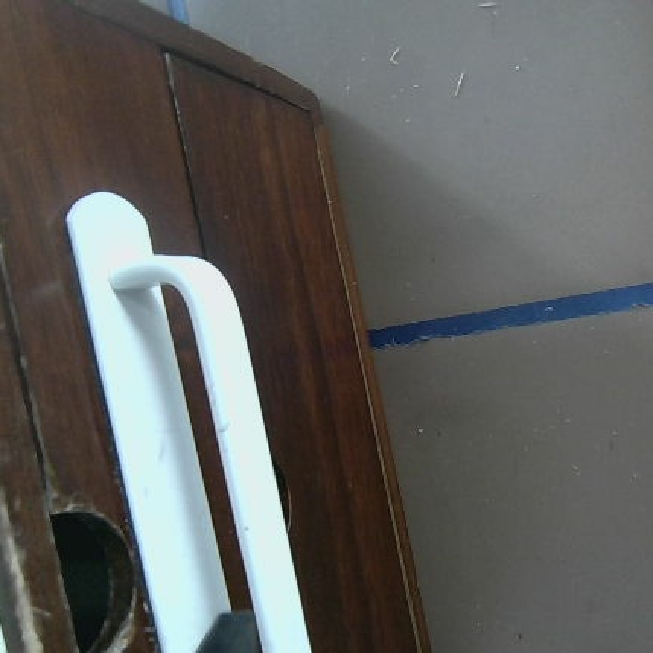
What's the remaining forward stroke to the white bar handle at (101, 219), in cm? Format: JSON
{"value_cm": 1.9}
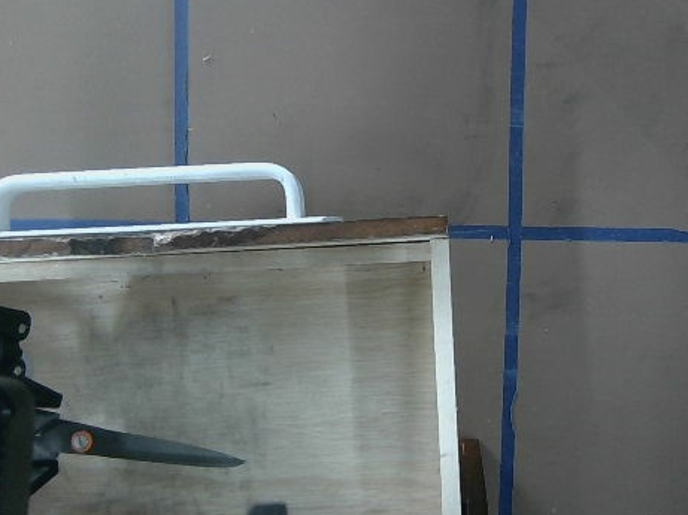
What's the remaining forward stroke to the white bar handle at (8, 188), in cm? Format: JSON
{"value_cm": 20.5}
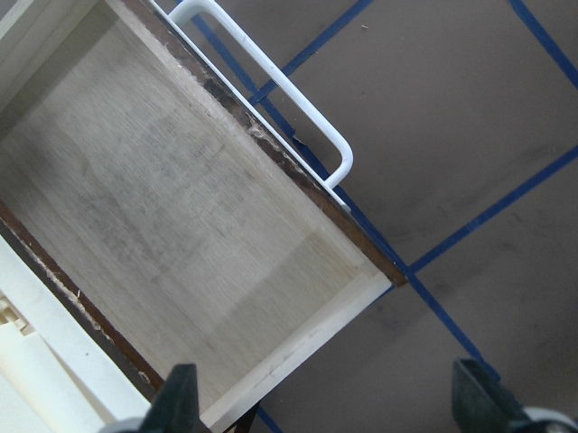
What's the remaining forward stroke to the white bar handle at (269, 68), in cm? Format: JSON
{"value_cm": 14.4}
